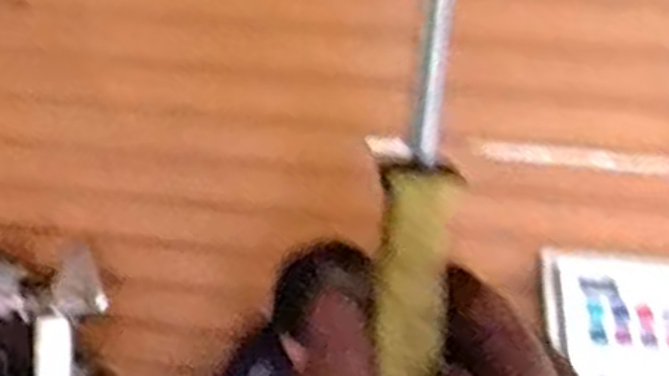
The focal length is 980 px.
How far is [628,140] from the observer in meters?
2.24

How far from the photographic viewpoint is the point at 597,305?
83.45 inches

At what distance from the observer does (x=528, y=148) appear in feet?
7.53

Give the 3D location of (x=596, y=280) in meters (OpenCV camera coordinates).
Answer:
(0.543, 0.200, 2.182)

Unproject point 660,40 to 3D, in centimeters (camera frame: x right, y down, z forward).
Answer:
(65.5, -29.7, 216.8)

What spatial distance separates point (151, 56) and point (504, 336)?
205.9 centimetres

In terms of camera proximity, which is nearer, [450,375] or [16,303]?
[450,375]

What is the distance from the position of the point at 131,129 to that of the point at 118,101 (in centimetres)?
7.2

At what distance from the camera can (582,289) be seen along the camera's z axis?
216.1cm

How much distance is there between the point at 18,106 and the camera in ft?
7.58

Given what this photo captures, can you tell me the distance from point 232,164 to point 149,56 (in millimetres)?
310

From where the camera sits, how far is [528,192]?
7.518 ft

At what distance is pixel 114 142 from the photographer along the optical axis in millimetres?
2302

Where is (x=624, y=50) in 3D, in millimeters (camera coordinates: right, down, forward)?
(596, -283, 2212)

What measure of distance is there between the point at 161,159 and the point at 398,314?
6.778 feet

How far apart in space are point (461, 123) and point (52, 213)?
101.8 centimetres

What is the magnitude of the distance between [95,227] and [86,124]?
0.25 metres

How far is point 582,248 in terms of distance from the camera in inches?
90.23

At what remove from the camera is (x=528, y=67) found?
2315 mm
